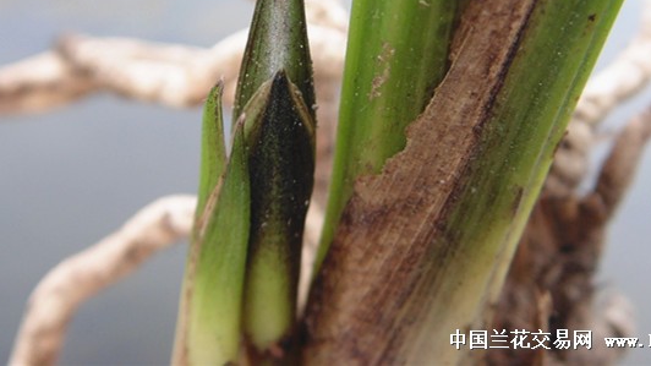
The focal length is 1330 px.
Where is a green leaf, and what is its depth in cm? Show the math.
Location: (214, 251)
Opposite edges: (207, 361), (219, 87)
Size in pixels = sqrt((219 - 207)^2 + (361 - 87)^2) = 274 px
Actual size: about 2.5 cm
Distance = focal length * actual size / size in pixels = 1330 * 2.5 / 274 = 12.1 cm
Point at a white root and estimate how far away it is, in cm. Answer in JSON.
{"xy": [645, 42], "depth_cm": 17.5}
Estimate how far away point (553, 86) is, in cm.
11.3
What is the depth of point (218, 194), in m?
0.117
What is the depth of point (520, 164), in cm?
11.7
